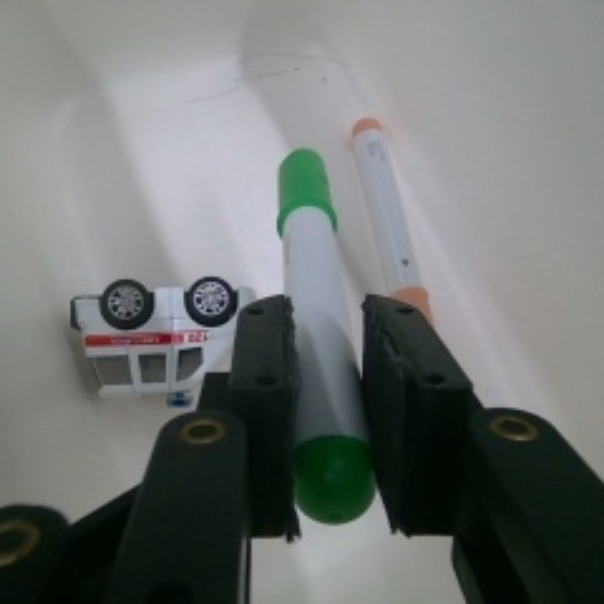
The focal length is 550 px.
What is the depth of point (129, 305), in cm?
18.8
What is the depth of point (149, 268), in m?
0.231
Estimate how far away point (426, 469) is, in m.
0.075
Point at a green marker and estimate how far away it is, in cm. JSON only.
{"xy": [335, 476], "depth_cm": 8.4}
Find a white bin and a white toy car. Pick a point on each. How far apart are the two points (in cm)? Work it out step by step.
White bin: at (71, 132), depth ≈ 25.0 cm
White toy car: at (157, 333), depth ≈ 18.8 cm
Offset in the image plane ≈ 10.3 cm
Depth offset = 25.0 − 18.8 = 6.2 cm
Total distance = √(offset in the image plane² + depth offset²) = √(10.3² + 6.2²) = 12.0 cm
